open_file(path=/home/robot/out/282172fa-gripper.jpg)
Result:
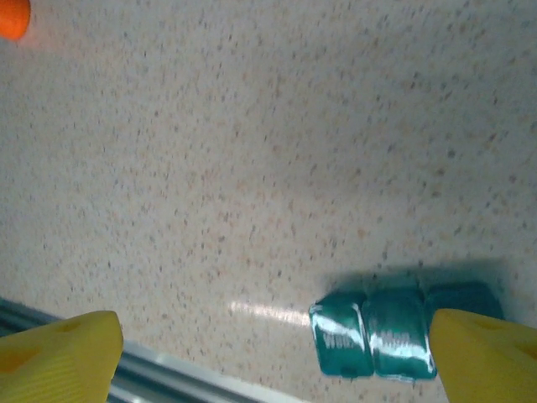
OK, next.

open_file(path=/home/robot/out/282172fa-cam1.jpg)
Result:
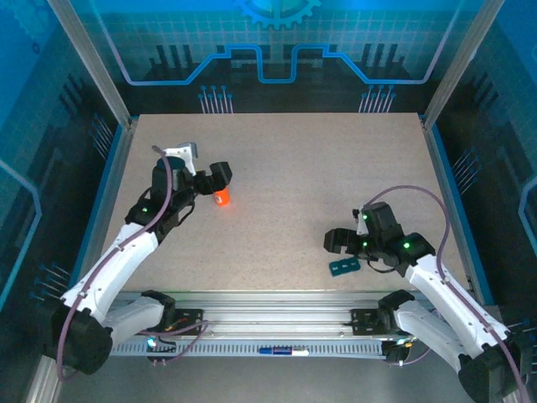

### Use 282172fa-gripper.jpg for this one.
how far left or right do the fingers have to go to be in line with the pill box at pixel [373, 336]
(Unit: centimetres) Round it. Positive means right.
+5

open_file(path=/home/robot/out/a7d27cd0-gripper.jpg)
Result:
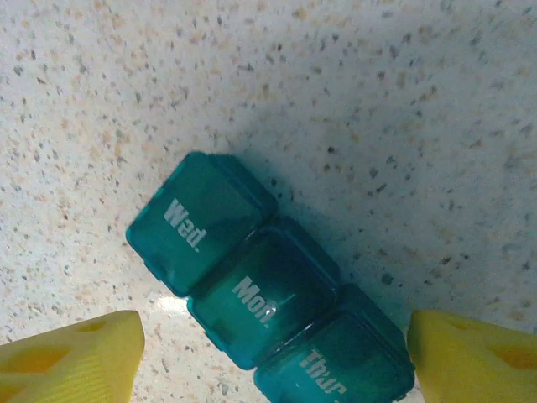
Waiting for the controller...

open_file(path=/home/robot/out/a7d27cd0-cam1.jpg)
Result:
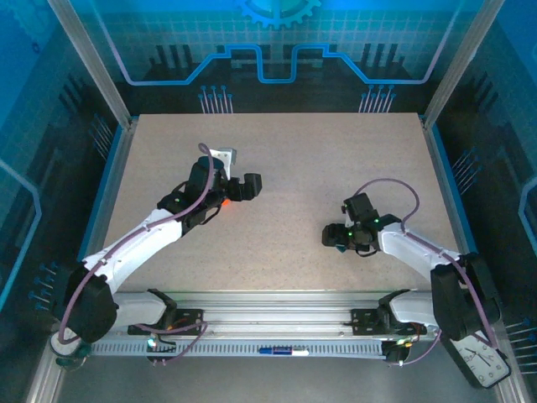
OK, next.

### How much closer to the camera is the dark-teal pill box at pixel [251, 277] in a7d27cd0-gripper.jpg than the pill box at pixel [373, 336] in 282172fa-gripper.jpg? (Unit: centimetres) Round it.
7

